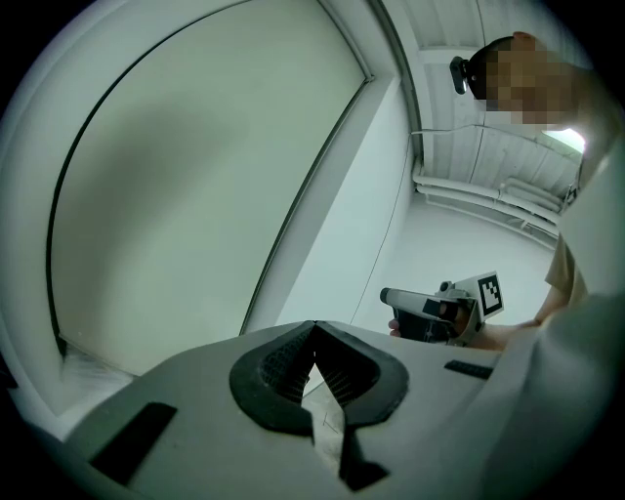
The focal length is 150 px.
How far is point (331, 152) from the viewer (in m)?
0.62

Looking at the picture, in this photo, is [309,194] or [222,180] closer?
[222,180]

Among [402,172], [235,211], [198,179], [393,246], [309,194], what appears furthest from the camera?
[393,246]

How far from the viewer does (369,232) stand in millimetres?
845

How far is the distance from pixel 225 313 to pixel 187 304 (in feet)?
0.47

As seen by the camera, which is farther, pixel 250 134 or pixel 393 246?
pixel 393 246

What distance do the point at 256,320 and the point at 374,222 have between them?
82.7 centimetres

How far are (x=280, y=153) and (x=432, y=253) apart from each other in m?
1.91

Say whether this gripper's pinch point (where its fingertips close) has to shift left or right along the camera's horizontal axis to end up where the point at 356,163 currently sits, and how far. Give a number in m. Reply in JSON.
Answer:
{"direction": "right", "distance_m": 0.174}

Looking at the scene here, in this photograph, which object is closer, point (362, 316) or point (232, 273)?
point (232, 273)

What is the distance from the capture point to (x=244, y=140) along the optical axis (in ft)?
1.31

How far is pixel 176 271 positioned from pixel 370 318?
5.666 feet

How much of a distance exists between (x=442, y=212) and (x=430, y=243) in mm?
473

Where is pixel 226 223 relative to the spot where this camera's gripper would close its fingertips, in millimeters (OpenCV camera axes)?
(-287, -145, 328)

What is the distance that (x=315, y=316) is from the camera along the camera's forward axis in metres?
0.67

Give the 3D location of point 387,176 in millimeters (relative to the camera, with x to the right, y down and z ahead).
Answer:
(481, -482, 834)

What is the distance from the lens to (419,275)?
152.7 cm

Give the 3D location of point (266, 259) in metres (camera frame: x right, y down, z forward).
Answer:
(-0.177, 0.031, 0.554)

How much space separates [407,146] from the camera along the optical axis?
1.10 m

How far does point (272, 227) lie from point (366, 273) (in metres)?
0.79

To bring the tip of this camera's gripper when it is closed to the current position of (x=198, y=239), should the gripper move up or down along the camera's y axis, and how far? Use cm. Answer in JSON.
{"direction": "up", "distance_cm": 8.9}

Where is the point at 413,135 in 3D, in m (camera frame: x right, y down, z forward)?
(1.132, -1.300, 1.210)

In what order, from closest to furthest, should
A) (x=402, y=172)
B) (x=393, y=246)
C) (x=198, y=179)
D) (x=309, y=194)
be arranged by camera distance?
(x=198, y=179) < (x=309, y=194) < (x=402, y=172) < (x=393, y=246)

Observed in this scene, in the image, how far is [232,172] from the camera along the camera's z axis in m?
0.41

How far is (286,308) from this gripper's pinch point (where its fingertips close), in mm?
419

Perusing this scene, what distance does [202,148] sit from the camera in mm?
323

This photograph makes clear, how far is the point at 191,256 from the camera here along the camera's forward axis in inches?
14.96
